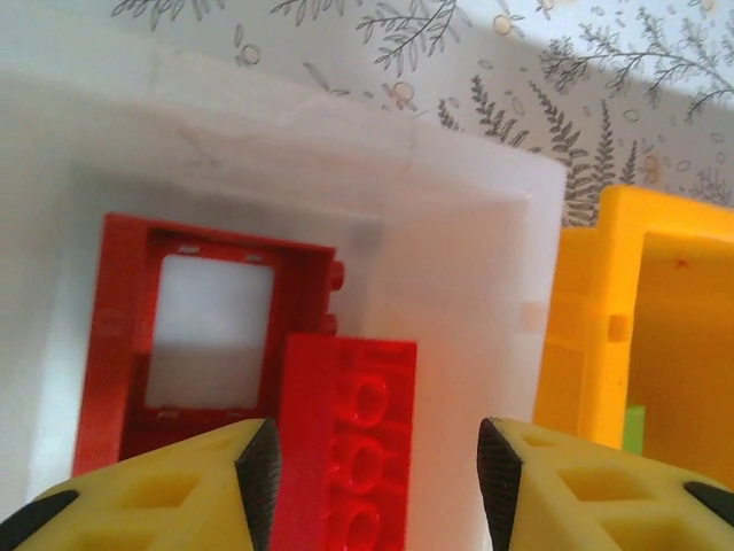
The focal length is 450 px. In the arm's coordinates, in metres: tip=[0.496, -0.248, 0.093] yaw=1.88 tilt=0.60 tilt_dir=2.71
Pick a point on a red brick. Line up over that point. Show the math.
Red brick: pixel (356, 425)
Going straight down, the gripper lands at: (353, 418)
Offset right in the image: about 0.000 m
Offset up in the image: about -0.002 m
Image right, in the arm's axes = (cos(yaw), sin(yaw)) = (cos(1.88), sin(1.88)) = (-0.304, 0.953)
Image up, in the arm's axes = (-sin(yaw), cos(yaw)) = (-0.953, -0.304)
Move = offset right * image right + offset up * image up = 0.000 * (-0.304, 0.953) + (-0.002) * (-0.953, -0.304) = (0.002, 0.001) m
New position = tip + move = (0.496, -0.248) + (0.002, 0.001) = (0.498, -0.247) m
Distance to move = sqrt(0.002^2 + 0.001^2) = 0.002 m
Lined up already (within 0.02 m)? 0.002 < 0.02, so yes
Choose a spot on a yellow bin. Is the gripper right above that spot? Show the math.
Yellow bin: pixel (596, 321)
Going straight down, the gripper lands at: (353, 418)
Offset right in the image: about 0.054 m
Offset up in the image: about 0.022 m
Image right, in the arm's axes = (cos(yaw), sin(yaw)) = (cos(1.88), sin(1.88)) = (-0.304, 0.953)
Image up, in the arm's axes = (-sin(yaw), cos(yaw)) = (-0.953, -0.304)
Move = offset right * image right + offset up * image up = 0.054 * (-0.304, 0.953) + 0.022 * (-0.953, -0.304) = (-0.037, 0.045) m
New position = tip + move = (0.496, -0.248) + (-0.037, 0.045) = (0.459, -0.203) m
Distance to move = sqrt((-0.037)^2 + 0.045^2) = 0.058 m
Lined up (within 0.02 m)? 0.058 >= 0.02, so no
